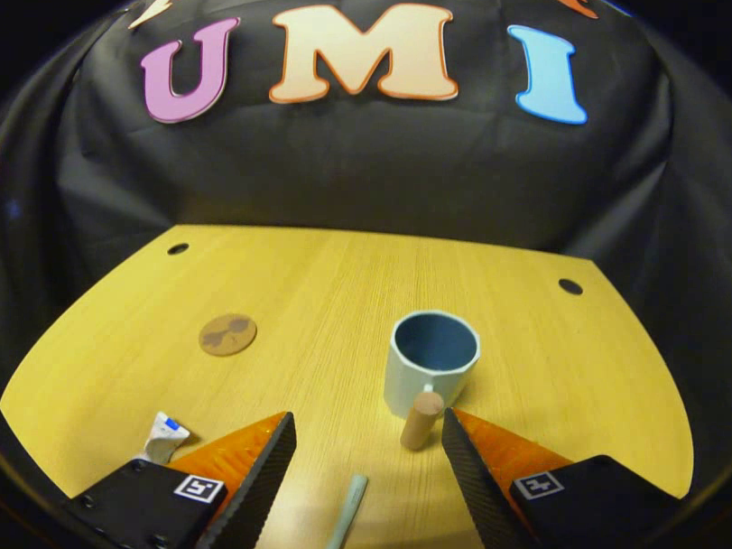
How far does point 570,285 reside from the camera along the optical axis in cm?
47.1

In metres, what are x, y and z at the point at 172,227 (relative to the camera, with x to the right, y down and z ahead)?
(-0.545, -0.158, 0.680)

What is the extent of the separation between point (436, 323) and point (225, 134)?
0.58 m

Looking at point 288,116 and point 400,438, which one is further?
point 288,116

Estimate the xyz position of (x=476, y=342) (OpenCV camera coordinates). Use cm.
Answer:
(9.5, 6.5, 22.9)

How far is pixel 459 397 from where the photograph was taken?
28.2cm

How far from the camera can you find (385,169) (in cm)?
54.7

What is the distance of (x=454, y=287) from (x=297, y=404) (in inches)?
12.82

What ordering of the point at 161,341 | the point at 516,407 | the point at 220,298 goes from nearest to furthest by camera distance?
the point at 516,407
the point at 161,341
the point at 220,298

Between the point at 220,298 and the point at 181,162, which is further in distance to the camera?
the point at 181,162

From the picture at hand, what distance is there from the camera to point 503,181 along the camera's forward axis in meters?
0.52

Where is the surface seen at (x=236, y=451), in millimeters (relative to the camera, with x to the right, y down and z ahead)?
(-54, 80, 88)

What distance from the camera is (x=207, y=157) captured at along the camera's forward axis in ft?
1.74

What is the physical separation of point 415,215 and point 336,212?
172 mm

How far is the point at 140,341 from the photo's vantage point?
12.78 inches

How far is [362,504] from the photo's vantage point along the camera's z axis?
17.5cm

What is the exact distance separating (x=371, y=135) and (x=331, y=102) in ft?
0.37

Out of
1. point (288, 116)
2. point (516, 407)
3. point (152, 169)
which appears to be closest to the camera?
point (516, 407)

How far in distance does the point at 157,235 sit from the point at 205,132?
37.8cm

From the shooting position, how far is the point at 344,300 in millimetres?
437

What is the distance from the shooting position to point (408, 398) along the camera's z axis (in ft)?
0.76

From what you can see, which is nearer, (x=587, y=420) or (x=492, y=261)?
(x=587, y=420)

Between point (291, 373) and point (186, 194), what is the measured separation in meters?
0.58
